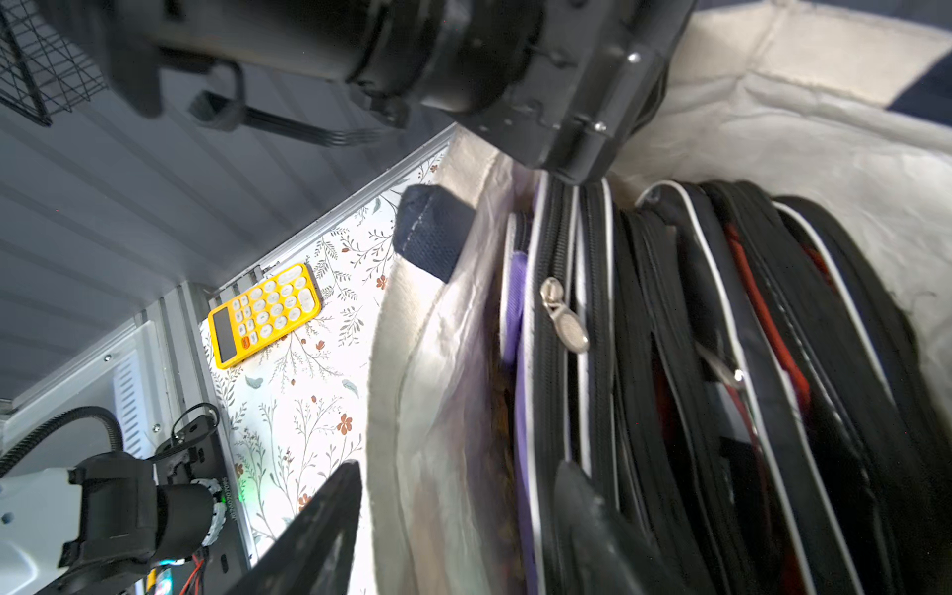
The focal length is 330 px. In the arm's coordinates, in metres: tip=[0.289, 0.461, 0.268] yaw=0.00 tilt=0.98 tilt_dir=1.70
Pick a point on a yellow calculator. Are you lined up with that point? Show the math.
Yellow calculator: pixel (265, 315)
Going straight down, the gripper lands at: (514, 487)
Gap right in the picture ≈ -0.301 m
Gap up in the picture ≈ 0.177 m
Picture right, in the arm's axes = (cos(yaw), sin(yaw)) = (cos(0.00), sin(0.00)) = (1.000, 0.000)
Picture up, in the arm's axes = (-sin(yaw), cos(yaw)) = (0.000, 1.000)
Move = gap right · picture right + gap up · picture up = -0.301 · (1.000, 0.000) + 0.177 · (0.000, 1.000) = (-0.301, 0.177) m
New position = tip + move = (0.289, 0.461) + (-0.301, 0.177) = (-0.012, 0.638) m
Length of the move = √((-0.301)² + 0.177²) = 0.349 m
Lined up (within 0.02 m)? 0.349 ≥ 0.02, so no
